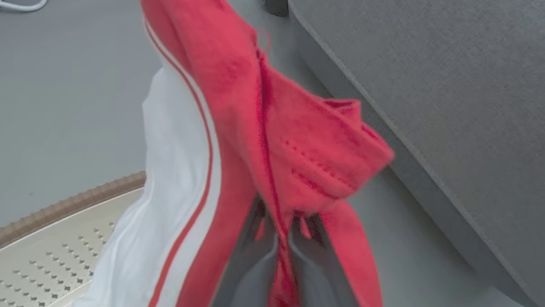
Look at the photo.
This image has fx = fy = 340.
Work out whether the point at (501, 201) or the point at (334, 45) is the more distant one. Tell me briefly.
The point at (334, 45), I'd say.

Work out which of the point at (433, 77) and the point at (12, 66) is closer to the camera. Answer in a sentence.
The point at (433, 77) sits closer.

Tell me which of the point at (22, 291) and the point at (241, 72) is more distant from the lens. Tell me briefly.
Looks like the point at (22, 291).

For this image, determine the depth of the point at (75, 16). Report lengths in inches. Round it. Tell me briefly.
Somewhere near 21 inches.

Estimate the real-world distance between the point at (12, 66) and the point at (75, 16). Report lengths in inches. Round it. Tell me briefly.
Close to 5 inches.

What is the direct line distance between the point at (433, 77) and the point at (241, 72)? Report lengths in inches. Round it. Answer in a sentence.
My estimate is 12 inches.

